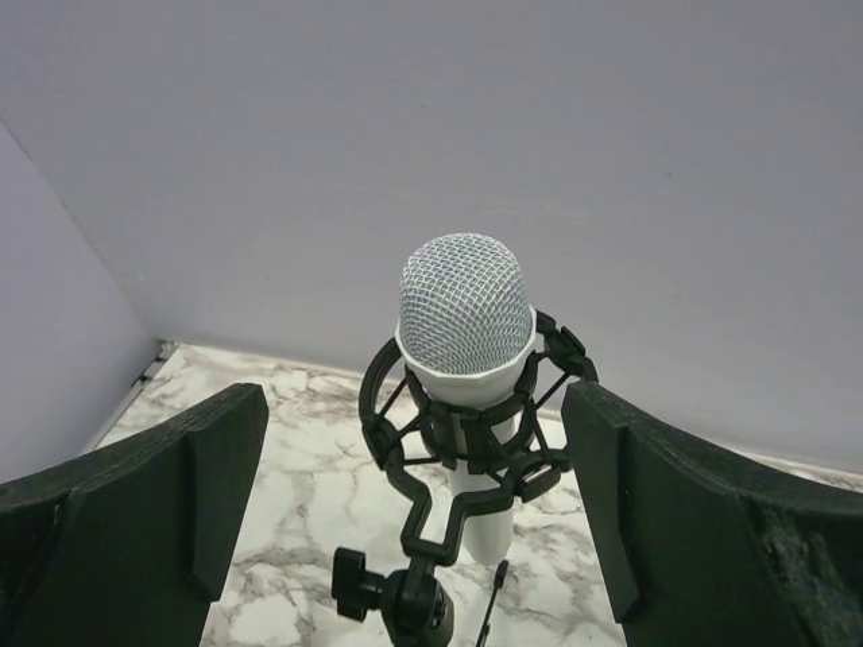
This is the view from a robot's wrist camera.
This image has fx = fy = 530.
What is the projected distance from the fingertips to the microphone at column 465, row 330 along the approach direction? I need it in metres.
0.025 metres.

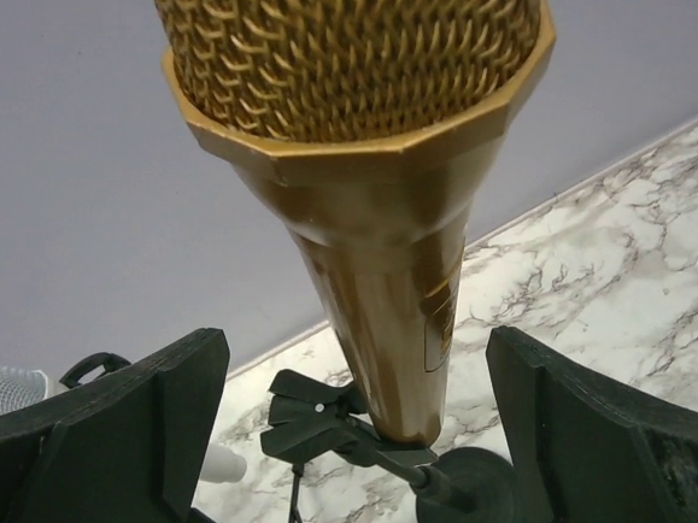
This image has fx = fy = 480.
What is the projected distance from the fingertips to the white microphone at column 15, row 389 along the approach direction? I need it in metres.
0.045 metres.

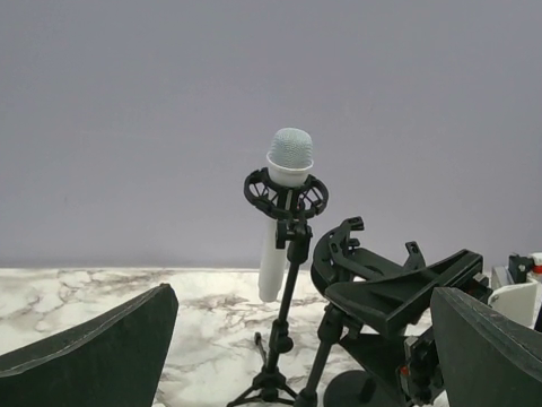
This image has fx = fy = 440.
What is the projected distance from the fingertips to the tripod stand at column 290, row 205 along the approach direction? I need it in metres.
0.262 metres.

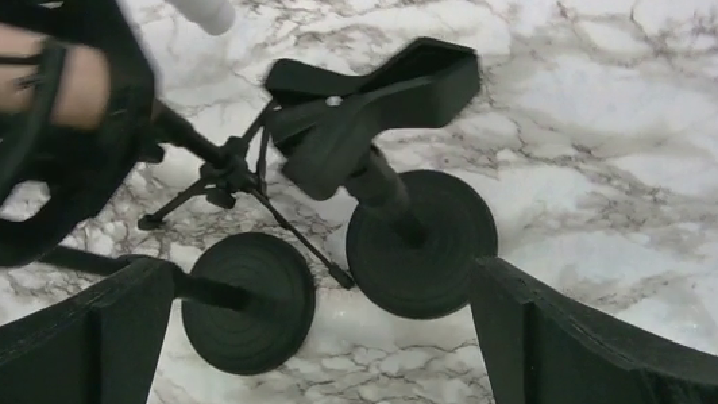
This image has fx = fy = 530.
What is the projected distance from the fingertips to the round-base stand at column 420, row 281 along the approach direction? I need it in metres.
0.114 metres.

